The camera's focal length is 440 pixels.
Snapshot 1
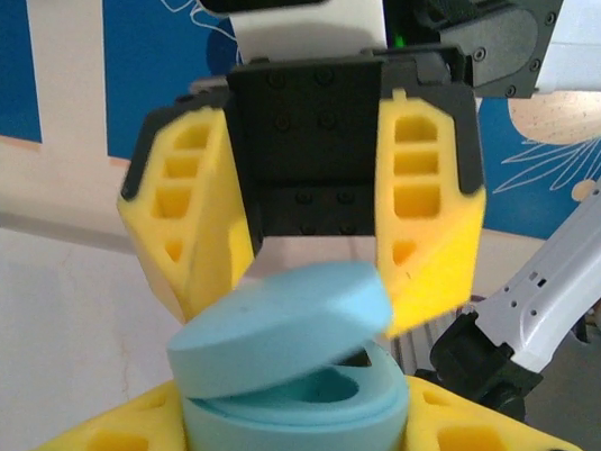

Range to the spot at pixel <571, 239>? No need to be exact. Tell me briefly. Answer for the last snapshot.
Estimated at 15 inches.
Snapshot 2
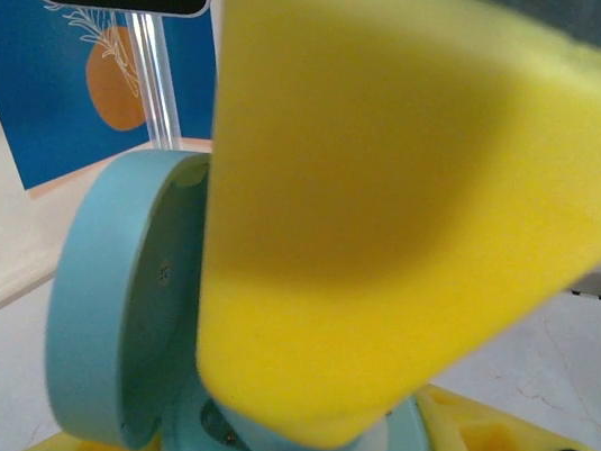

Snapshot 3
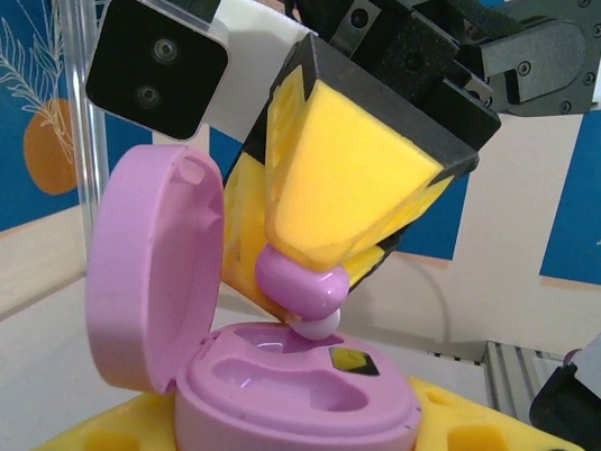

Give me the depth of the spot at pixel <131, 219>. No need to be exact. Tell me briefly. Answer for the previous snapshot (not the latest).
Maybe 2 inches.
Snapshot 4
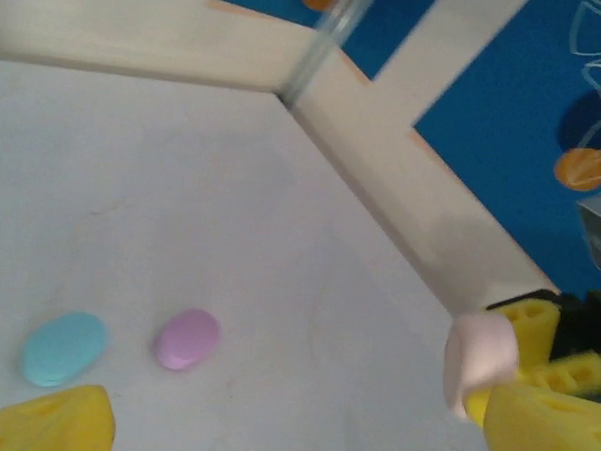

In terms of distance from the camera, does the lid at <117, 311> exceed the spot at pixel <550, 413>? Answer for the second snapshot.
No
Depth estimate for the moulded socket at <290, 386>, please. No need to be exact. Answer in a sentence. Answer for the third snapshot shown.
The depth is 3 inches.
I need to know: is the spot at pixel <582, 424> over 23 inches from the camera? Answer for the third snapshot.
No
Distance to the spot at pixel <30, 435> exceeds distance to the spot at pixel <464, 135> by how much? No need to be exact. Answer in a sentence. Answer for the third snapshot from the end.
The spot at pixel <30, 435> sits 14 inches further back.
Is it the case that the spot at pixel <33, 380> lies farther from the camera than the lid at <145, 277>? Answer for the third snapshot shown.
Yes
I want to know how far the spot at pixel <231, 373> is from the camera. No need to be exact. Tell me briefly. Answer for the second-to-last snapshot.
Depth: 3 inches.
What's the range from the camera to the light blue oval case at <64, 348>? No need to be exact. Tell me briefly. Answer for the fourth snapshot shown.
Estimated at 12 inches.
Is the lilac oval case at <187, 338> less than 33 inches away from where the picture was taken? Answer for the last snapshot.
Yes
